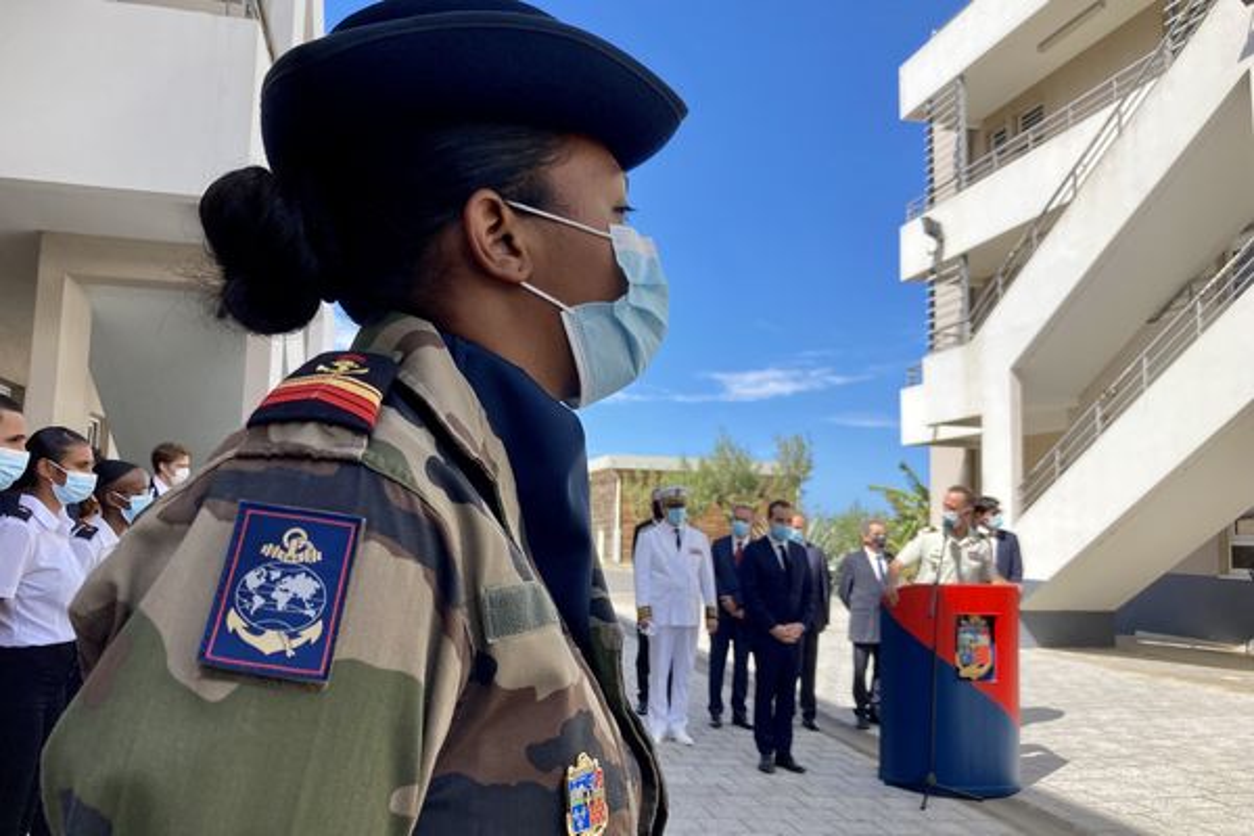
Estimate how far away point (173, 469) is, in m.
6.504
